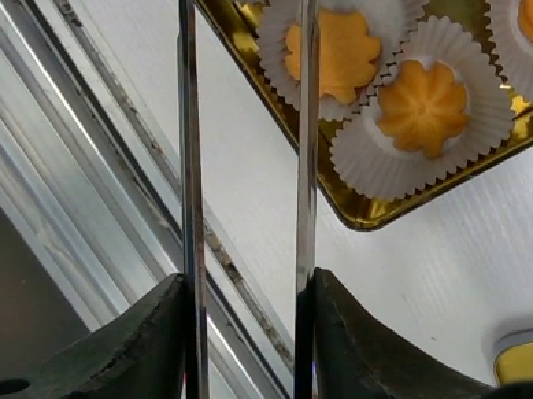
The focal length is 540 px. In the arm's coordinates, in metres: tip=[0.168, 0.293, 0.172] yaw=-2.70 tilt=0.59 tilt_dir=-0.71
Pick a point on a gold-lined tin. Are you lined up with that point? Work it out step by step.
Gold-lined tin: pixel (372, 210)
Spot straight below the gripper: (322, 177)
Error right in the image ≈ 0.023 m
Error up in the image ≈ -0.014 m
Image right, in the arm's axes = (cos(yaw), sin(yaw)) = (cos(-2.70), sin(-2.70)) = (-0.904, -0.427)
Image up, in the arm's axes = (-sin(yaw), cos(yaw)) = (0.427, -0.904)
Move = error right · image right + error up · image up = 0.023 · (-0.904, -0.427) + (-0.014) · (0.427, -0.904) = (-0.027, 0.003) m
Goal = tip + move = (0.168, 0.293) + (-0.027, 0.003) = (0.141, 0.296) m
Length of the move = √((-0.027)² + 0.003²) = 0.027 m
Lined up (within 0.02 m)? 0.027 ≥ 0.02, so no
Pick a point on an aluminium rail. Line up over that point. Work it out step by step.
Aluminium rail: pixel (7, 154)
Spot straight below the gripper: (322, 177)
Error right in the image ≈ -0.205 m
Error up in the image ≈ -0.007 m (measured in the arm's xy plane; from this camera angle, the point appears above the landing spot)
Image right, in the arm's axes = (cos(yaw), sin(yaw)) = (cos(-2.70), sin(-2.70)) = (-0.904, -0.427)
Image up, in the arm's axes = (-sin(yaw), cos(yaw)) = (0.427, -0.904)
Move = error right · image right + error up · image up = -0.205 · (-0.904, -0.427) + (-0.007) · (0.427, -0.904) = (0.182, 0.094) m
Goal = tip + move = (0.168, 0.293) + (0.182, 0.094) = (0.350, 0.387) m
Length of the move = √(0.182² + 0.094²) = 0.205 m
Lined up before the move (within 0.02 m)? 0.205 ≥ 0.02, so no
